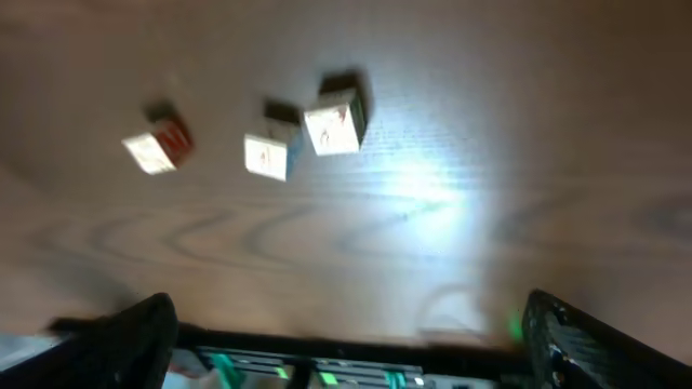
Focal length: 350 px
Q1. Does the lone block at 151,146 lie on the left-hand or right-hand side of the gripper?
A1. left

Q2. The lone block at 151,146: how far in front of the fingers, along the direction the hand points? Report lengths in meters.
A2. 0.180

